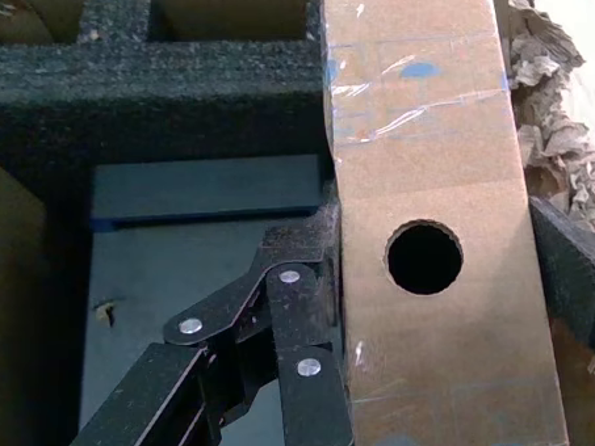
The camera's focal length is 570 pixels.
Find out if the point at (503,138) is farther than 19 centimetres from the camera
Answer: no
